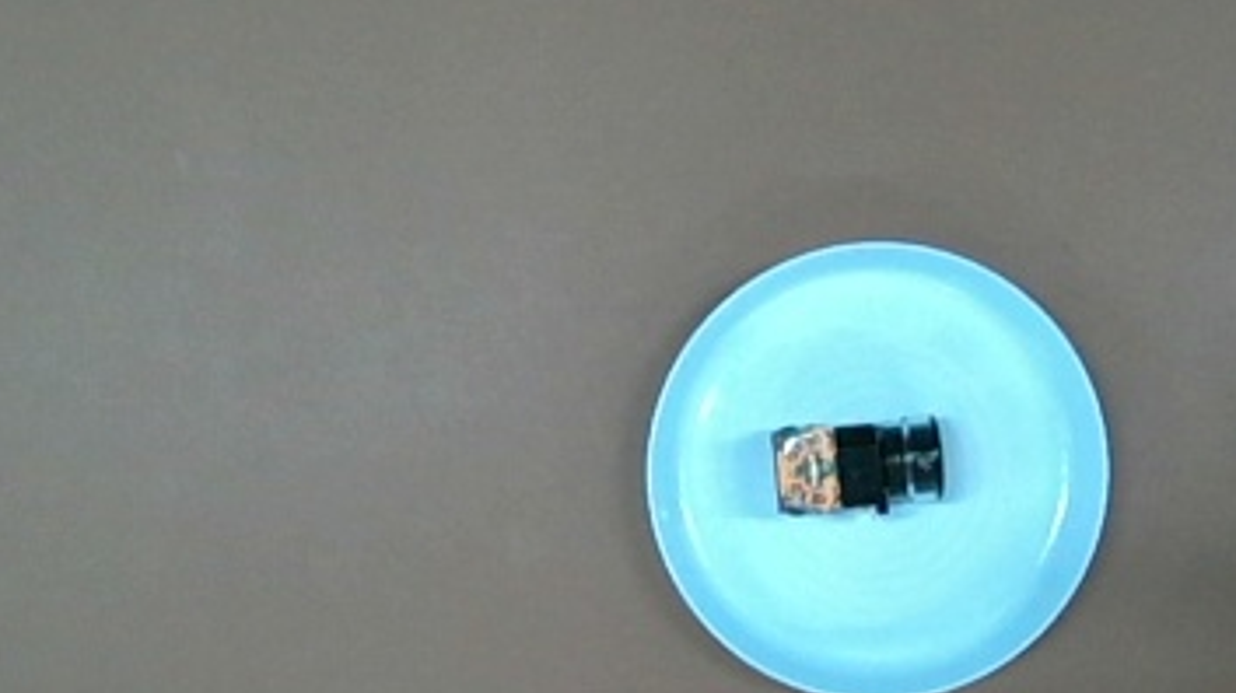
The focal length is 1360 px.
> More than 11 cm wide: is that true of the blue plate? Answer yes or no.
yes
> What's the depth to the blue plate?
56.7 cm
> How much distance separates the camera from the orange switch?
53.3 cm
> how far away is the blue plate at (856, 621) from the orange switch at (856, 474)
7.0 cm
